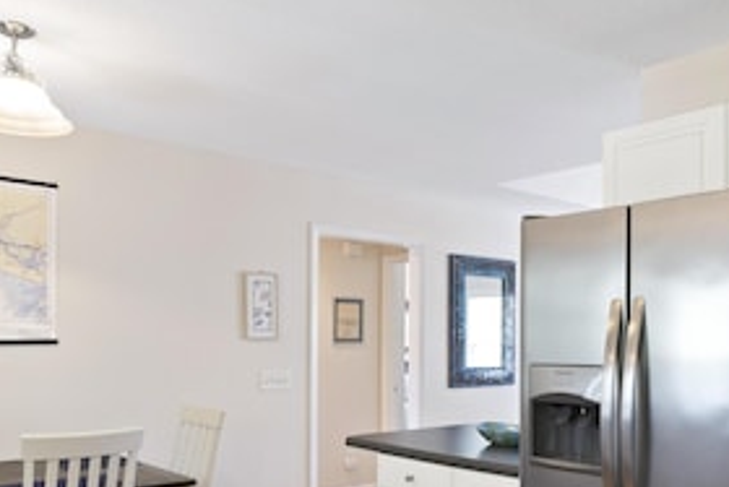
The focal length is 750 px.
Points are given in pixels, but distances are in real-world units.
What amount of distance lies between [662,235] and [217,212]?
115 inches

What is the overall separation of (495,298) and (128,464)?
398cm

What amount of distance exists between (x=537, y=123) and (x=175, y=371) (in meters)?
2.33

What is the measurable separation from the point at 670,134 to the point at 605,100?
0.90m

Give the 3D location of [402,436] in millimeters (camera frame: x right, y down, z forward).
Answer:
(169, 858, 3206)

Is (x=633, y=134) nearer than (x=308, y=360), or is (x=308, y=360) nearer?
(x=633, y=134)

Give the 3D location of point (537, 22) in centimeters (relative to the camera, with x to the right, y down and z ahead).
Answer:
(60, -74, 270)

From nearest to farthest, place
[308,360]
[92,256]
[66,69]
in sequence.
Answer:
1. [66,69]
2. [92,256]
3. [308,360]

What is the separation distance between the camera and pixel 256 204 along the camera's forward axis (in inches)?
180

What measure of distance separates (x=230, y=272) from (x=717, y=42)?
2.75 metres

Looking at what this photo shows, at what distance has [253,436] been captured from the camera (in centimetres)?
440

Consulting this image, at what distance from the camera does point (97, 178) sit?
3.99 metres

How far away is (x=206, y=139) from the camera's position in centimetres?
421

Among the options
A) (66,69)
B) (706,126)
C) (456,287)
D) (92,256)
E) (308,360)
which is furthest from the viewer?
(456,287)

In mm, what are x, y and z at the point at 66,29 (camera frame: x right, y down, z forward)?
(-1049, -728, 2847)

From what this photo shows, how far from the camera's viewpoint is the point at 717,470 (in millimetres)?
1775

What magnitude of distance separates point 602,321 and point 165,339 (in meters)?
2.70

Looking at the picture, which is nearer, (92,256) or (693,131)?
(693,131)

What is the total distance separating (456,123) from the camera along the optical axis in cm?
387

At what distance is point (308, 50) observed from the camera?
2996 millimetres

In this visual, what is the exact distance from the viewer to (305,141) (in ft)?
13.9

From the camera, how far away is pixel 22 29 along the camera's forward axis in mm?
2840

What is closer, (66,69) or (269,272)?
(66,69)
